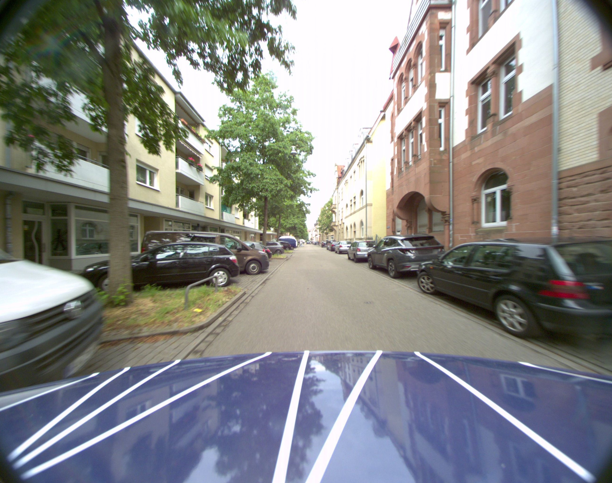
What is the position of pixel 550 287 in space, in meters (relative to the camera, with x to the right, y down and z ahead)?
(3.12, 0.56, 2.76)

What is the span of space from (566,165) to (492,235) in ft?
9.03

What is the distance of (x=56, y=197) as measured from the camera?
23.7 feet

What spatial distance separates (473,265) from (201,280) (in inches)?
272

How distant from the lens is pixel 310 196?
28680mm

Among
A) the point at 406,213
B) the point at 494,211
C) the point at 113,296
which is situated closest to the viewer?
the point at 113,296

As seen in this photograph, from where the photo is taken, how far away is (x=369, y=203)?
23.2 metres

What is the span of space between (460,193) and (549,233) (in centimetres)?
386

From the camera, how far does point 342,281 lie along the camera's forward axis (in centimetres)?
843

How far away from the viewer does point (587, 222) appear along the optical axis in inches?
198

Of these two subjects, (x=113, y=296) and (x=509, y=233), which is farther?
(x=509, y=233)

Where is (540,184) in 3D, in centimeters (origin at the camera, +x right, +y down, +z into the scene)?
(657, -166, 604)

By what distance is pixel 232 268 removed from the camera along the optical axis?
23.2 ft

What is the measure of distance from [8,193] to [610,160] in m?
15.9

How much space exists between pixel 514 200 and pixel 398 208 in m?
6.57

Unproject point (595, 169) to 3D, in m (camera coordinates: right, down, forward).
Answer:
(6.53, -1.68, 4.87)

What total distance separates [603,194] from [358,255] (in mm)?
9545

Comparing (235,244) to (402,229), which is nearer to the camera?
(235,244)

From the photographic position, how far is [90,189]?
9172mm

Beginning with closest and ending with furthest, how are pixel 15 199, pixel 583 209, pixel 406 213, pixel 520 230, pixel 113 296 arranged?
pixel 113 296 → pixel 583 209 → pixel 520 230 → pixel 15 199 → pixel 406 213

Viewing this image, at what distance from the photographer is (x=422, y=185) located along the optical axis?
10.3 meters

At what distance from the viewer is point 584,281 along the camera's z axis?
9.78 feet
